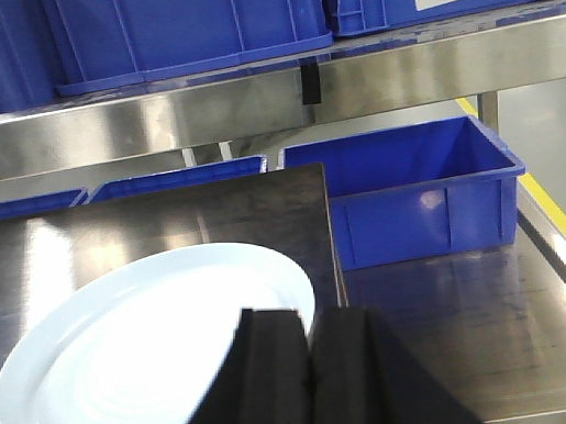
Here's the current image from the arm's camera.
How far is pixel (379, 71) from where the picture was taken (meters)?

Maybe 0.509 m.

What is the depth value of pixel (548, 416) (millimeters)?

Close to 720 mm.

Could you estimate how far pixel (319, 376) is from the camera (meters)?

Its depth is about 0.095 m.

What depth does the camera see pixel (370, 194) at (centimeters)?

101.1 cm from the camera.

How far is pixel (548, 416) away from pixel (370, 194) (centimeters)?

46.0 cm or so.

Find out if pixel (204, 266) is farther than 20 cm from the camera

Yes.

